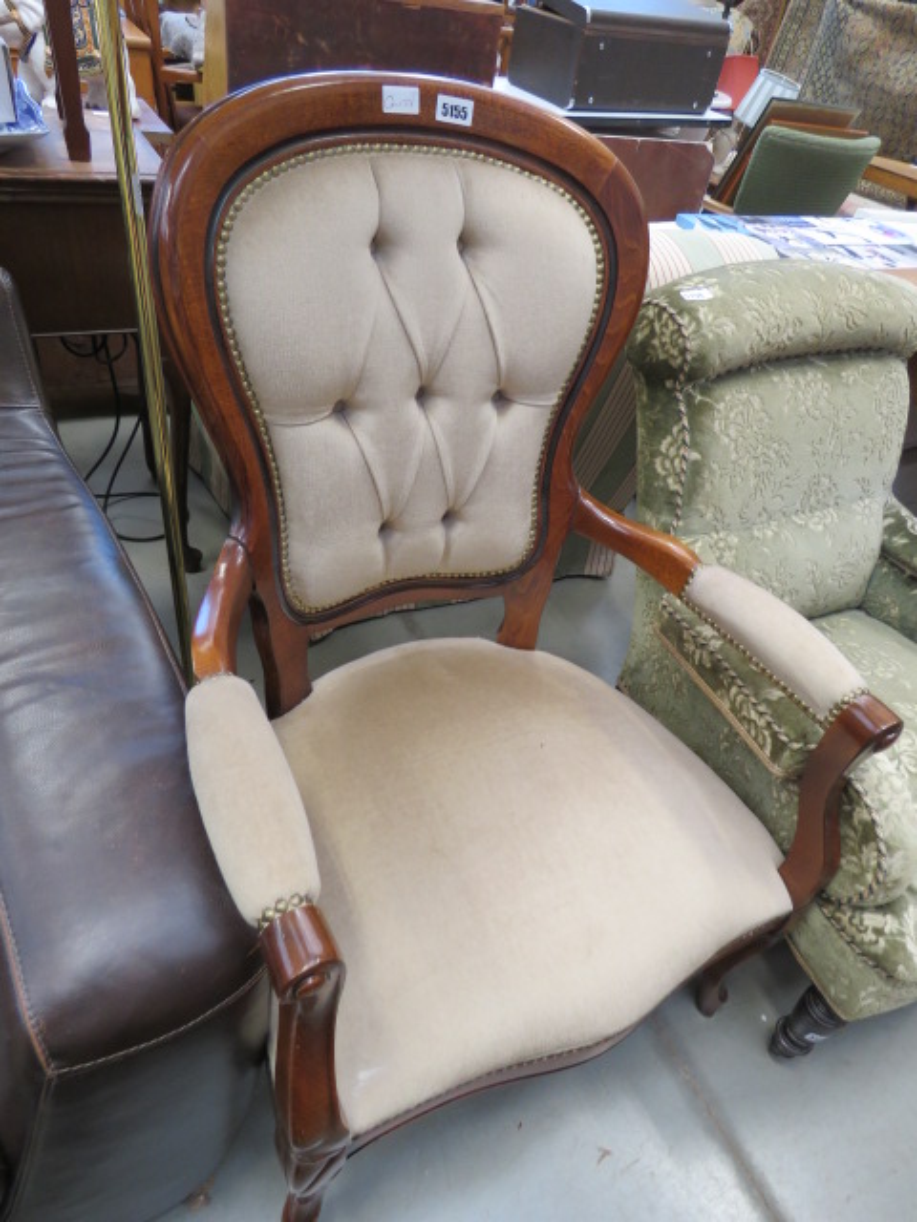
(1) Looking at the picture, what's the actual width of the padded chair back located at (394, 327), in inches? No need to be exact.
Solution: 20 inches.
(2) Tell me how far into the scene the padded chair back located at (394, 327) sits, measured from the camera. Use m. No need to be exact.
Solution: 0.95 metres.
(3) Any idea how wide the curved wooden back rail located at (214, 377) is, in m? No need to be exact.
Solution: 0.45 metres.
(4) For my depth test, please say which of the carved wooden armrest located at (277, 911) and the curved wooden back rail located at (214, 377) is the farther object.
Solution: The curved wooden back rail.
